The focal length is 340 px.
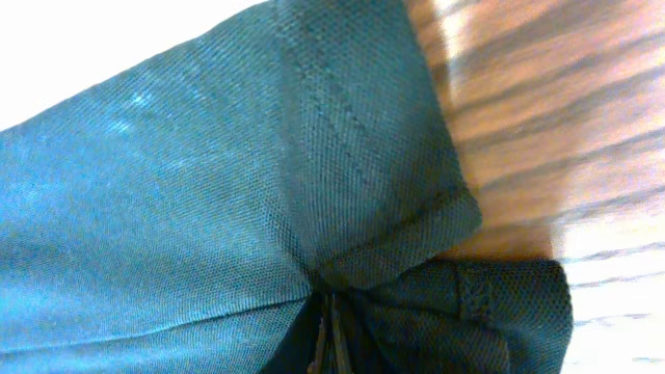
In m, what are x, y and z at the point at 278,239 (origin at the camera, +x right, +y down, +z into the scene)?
(-0.013, 0.014, 0.089)

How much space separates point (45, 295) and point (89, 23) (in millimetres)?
101

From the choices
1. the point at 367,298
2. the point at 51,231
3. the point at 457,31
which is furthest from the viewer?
the point at 51,231

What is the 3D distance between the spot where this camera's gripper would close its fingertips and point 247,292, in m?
0.024

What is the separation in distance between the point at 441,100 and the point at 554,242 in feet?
0.131

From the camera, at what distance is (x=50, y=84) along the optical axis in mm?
98

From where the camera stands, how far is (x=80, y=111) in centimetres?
9.0

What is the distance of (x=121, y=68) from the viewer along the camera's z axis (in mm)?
88

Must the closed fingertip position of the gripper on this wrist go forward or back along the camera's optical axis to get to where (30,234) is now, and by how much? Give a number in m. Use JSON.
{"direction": "forward", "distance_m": 0.021}

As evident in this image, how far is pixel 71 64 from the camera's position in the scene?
0.304ft

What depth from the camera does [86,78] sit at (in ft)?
0.304

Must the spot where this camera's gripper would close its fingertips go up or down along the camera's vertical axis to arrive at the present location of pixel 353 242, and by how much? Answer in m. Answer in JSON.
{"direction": "up", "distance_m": 0.021}

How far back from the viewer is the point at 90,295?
11.6 centimetres

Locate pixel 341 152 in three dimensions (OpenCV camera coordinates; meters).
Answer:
(0.003, -0.008, 0.076)

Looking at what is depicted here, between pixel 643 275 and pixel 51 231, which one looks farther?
pixel 51 231

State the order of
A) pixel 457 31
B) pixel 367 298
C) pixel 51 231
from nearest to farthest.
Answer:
pixel 457 31, pixel 367 298, pixel 51 231

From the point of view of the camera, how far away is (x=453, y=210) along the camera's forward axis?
75 mm

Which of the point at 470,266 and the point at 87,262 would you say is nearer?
the point at 470,266

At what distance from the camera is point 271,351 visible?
0.347 feet

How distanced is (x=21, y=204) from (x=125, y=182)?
0.151 feet

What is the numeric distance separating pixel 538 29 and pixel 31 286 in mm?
174

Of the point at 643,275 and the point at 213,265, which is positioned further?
the point at 213,265

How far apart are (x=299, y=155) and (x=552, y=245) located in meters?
0.060

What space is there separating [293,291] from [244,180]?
34mm

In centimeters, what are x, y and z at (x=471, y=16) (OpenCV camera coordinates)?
(2.6, -3.1, 6.2)

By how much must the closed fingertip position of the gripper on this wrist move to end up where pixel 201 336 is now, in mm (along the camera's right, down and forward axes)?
(-42, 15, 16)

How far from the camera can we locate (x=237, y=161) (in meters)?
0.085
